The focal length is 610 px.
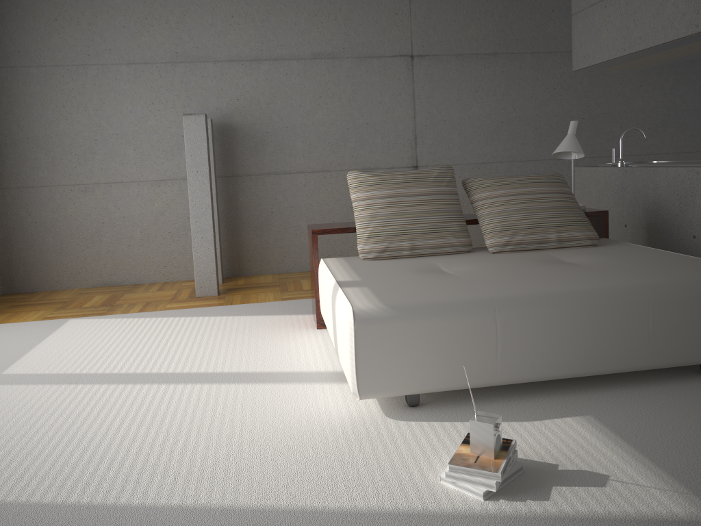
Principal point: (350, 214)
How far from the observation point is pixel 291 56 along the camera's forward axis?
6498 mm

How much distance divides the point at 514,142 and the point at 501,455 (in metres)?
5.20

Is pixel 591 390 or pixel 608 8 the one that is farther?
pixel 608 8

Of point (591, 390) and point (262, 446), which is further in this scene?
point (591, 390)

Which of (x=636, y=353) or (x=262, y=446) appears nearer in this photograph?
(x=262, y=446)

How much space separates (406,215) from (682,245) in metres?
2.20

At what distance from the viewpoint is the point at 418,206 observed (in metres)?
4.12

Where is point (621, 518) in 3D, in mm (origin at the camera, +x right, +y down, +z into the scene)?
(866, 970, 1931)

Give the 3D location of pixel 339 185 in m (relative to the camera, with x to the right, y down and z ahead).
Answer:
(-0.12, -0.32, 6.68)

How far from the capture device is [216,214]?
617cm

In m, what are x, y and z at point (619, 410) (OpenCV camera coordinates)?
(1.21, 0.88, 2.73)

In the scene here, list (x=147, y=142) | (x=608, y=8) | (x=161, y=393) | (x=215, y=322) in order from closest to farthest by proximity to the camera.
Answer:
(x=161, y=393) → (x=215, y=322) → (x=608, y=8) → (x=147, y=142)

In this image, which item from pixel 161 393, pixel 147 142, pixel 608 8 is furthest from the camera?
pixel 147 142

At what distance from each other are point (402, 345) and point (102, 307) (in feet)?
11.8

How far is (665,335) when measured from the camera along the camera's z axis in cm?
294

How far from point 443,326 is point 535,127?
4.75 meters

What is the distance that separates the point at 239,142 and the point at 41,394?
3670 mm

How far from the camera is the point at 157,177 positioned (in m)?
6.40

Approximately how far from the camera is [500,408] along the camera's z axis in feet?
9.24

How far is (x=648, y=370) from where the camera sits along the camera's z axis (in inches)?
126

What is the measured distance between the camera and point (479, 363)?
9.24 feet

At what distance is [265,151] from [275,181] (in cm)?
34

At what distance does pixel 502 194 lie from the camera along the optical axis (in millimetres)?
4249
